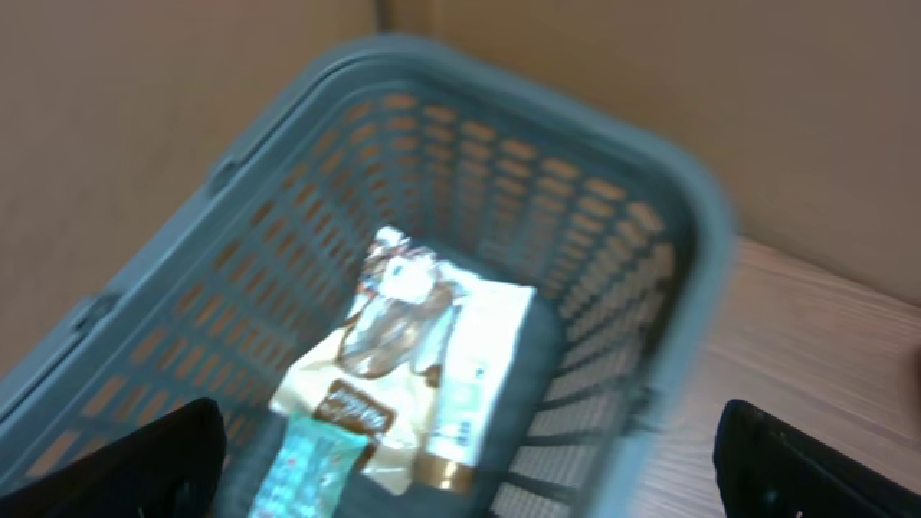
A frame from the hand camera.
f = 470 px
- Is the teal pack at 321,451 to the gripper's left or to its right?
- I'm going with left.
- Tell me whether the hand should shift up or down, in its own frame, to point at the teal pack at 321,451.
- Move down.
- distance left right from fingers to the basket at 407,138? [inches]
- Probably 1.9 inches left.
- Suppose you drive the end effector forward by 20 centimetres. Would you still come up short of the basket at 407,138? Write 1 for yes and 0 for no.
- 1
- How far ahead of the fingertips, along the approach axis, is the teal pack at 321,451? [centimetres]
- The teal pack at 321,451 is 24.2 centimetres ahead.
